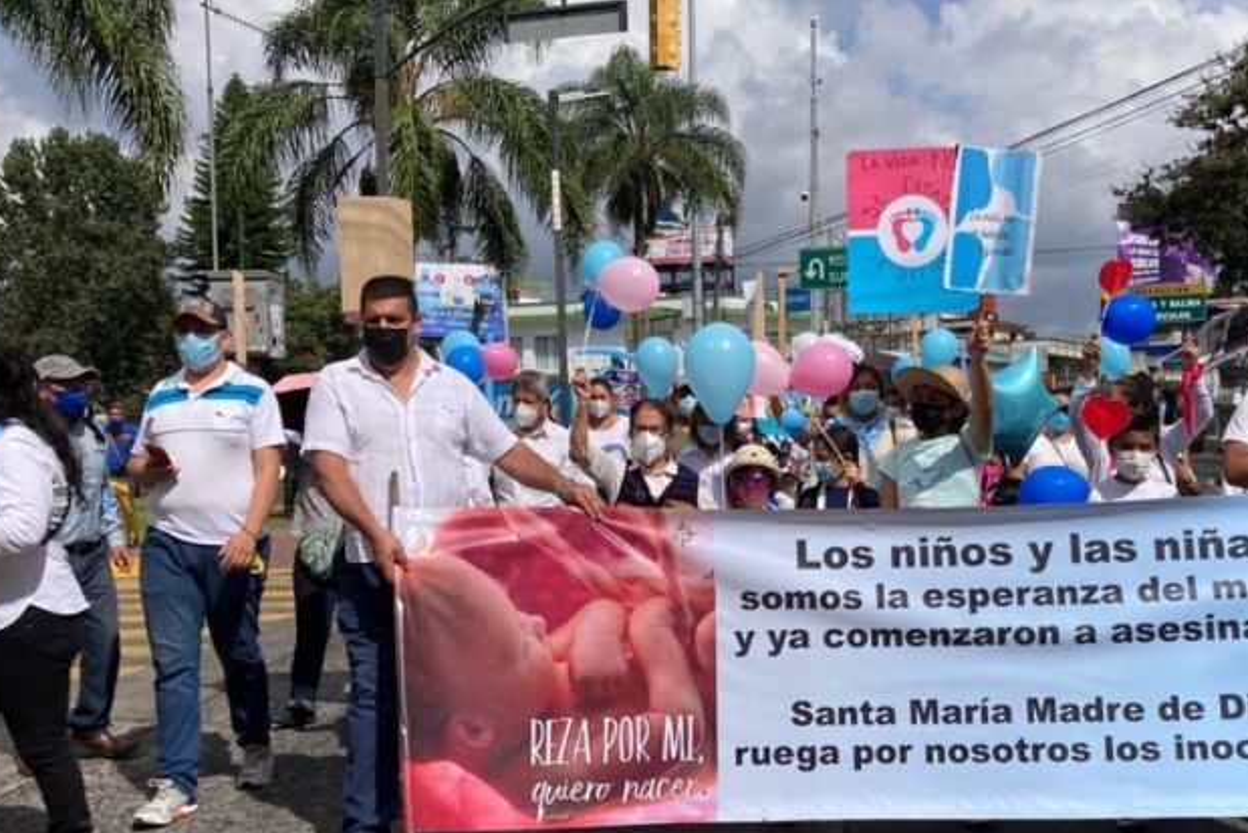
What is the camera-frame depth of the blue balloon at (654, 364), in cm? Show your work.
Opposite edges: (658, 336), (658, 399)
True size across the line of sight ≈ 35.4 cm
Size in pixels = 399 - 336 = 63 px
Focal length ≈ 1330 px
Depth = focal length × true size / size in pixels = 1330 × 35.4 / 63 = 747.3 cm
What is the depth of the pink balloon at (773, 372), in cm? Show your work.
Opposite edges: (765, 340), (765, 396)
True size across the line of sight ≈ 33.8 cm
Size in pixels = 396 - 340 = 56 px
Depth = focal length × true size / size in pixels = 1330 × 33.8 / 56 = 802.7 cm
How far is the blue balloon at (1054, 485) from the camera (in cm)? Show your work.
Opposite edges: (1018, 490), (1092, 488)
True size across the line of sight ≈ 28.7 cm
Size in pixels = √((1092 - 1018)² + (490 - 488)²) = 74 px
Depth = focal length × true size / size in pixels = 1330 × 28.7 / 74 = 515.8 cm
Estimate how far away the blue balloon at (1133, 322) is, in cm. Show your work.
Opposite edges: (1101, 318), (1158, 318)
True size across the line of sight ≈ 28.1 cm
Size in pixels = 1158 - 1101 = 57 px
Depth = focal length × true size / size in pixels = 1330 × 28.1 / 57 = 655.7 cm
